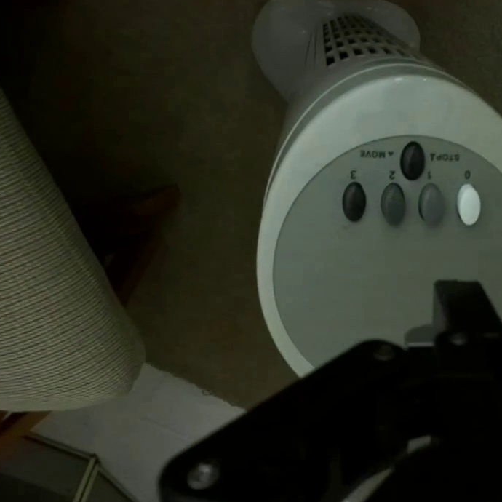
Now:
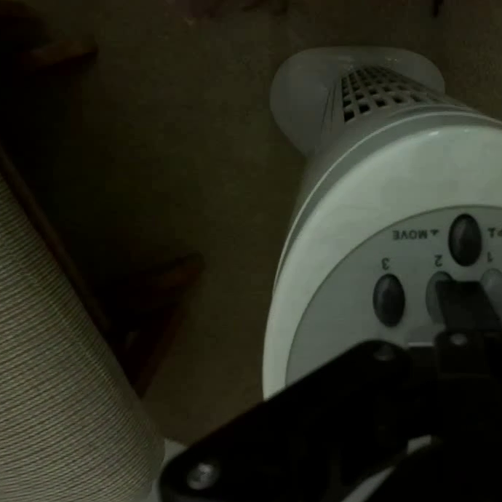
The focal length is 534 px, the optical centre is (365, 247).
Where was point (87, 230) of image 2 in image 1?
[65, 154]
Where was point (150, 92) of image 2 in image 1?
[133, 20]
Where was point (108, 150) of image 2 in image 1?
[89, 76]
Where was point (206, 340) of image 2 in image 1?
[178, 268]
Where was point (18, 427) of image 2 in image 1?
[15, 323]
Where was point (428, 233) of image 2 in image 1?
[386, 153]
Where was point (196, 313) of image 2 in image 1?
[170, 242]
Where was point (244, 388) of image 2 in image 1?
[211, 316]
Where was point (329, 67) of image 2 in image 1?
[311, 11]
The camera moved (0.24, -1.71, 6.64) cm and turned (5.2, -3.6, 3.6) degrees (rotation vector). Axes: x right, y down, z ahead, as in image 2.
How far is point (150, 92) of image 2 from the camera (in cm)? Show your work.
Match in image 1: (133, 20)
Lens distortion: small
Without the rotation = (133, 20) rotated by (-5.2, 3.6, -3.6) degrees = (167, 93)
Shift in x = 167 - 150 = 17 px
Pixels from centre = 167 - 365 = -198 px
Depth = (focal length · move right - pixels from centre · move ahead) / shift = (534 · 0.24 - (-198) · 6.64) / 17 = (128.16 - (-1314.72)) / 17 = 1442.88 / 17 = 84.9 cm
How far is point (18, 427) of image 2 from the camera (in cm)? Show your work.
Match in image 1: (15, 323)
Lens distortion: small
Without the rotation = (15, 323) rotated by (-5.2, 3.6, -3.6) degrees = (62, 390)
Shift in x = 62 - 18 = 44 px
Pixels from centre = 62 - 365 = -303 px
Depth = (focal length · move right - pixels from centre · move ahead) / shift = (534 · 0.24 - (-303) · 6.64) / 44 = (128.16 - (-2011.92)) / 44 = 2140.08 / 44 = 48.6 cm
